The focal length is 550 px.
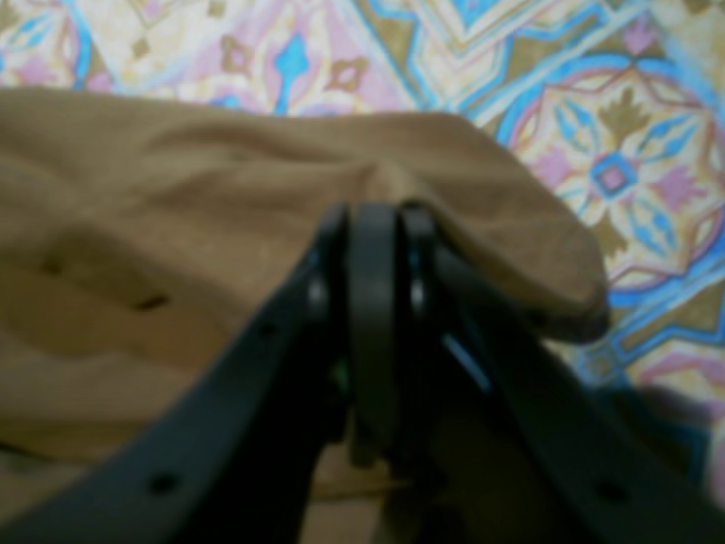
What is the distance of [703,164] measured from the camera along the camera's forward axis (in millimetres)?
190

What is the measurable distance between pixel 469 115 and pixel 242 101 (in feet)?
0.287

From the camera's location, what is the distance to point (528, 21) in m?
0.205

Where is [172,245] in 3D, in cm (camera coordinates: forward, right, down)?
(16.8, -5.6, -0.8)

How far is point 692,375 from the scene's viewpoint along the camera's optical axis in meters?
0.184

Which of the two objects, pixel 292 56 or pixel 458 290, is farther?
pixel 292 56

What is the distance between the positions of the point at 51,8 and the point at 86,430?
0.560 feet

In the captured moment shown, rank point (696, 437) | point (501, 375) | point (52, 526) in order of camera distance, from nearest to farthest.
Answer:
1. point (52, 526)
2. point (501, 375)
3. point (696, 437)

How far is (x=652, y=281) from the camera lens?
18.9cm

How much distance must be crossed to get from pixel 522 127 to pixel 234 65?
114mm

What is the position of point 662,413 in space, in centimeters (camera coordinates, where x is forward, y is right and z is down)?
(18.4, 10.4, 4.9)

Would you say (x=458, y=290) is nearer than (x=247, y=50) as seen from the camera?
Yes

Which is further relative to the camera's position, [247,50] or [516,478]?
[247,50]

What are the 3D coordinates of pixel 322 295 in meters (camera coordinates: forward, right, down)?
(0.090, -0.006, 0.004)

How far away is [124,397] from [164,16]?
14.9 centimetres

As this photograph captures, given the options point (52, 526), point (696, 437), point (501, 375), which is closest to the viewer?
point (52, 526)

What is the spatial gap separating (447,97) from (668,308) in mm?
109

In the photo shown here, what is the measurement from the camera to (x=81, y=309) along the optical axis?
0.612ft

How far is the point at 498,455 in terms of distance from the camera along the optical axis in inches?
2.85

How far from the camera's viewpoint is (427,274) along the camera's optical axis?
0.095 m

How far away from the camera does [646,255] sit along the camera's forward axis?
0.624 ft

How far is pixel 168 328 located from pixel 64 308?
0.037 m

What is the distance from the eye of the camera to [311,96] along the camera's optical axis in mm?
215
